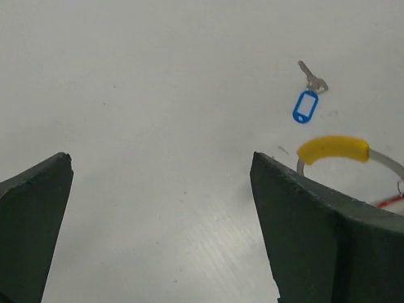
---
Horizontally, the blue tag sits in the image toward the right.
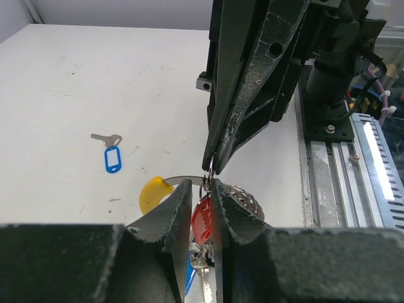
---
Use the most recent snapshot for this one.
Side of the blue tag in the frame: left.
